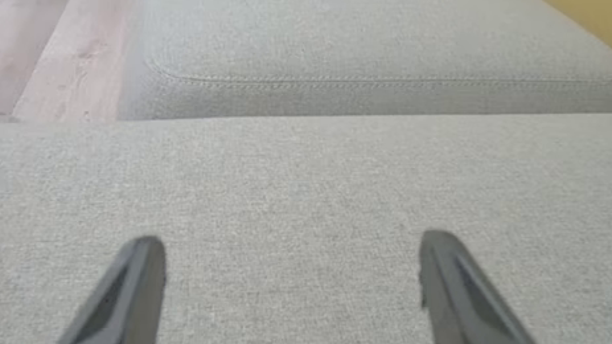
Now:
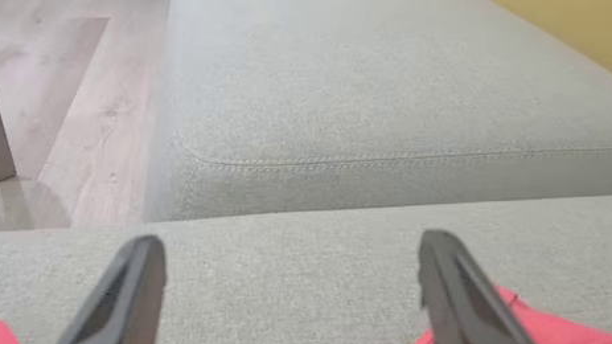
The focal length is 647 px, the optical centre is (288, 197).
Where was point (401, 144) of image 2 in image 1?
[361, 68]
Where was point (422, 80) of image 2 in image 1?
[386, 12]
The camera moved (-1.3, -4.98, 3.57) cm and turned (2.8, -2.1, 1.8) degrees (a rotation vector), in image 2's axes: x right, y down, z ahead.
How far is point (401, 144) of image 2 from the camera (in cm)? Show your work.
In image 1: (361, 68)
Lens distortion: small
With the camera's turn undone = (361, 68) rotated by (-2.8, 2.1, -1.8) degrees = (381, 97)
Parallax in y = 97 - 144 = -47 px
Pixels from centre = 97 - 197 = -100 px
Depth = (focal length × move down - pixels from centre × move ahead) / parallax = (647 × (-4.98) - (-100) × 3.57) / (-47) = (-3222.06 - (-357)) / (-47) = -2865.06 / (-47) = 61.0 cm
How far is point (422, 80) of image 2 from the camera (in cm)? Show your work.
In image 1: (386, 12)
Lens distortion: small
With the camera's turn undone = (386, 12) rotated by (-2.8, 2.1, -1.8) degrees = (404, 41)
Parallax in y = 41 - 80 = -39 px
Pixels from centre = 41 - 197 = -156 px
Depth = (focal length × move down - pixels from centre × move ahead) / parallax = (647 × (-4.98) - (-156) × 3.57) / (-39) = (-3222.06 - (-556.92)) / (-39) = -2665.14 / (-39) = 68.3 cm
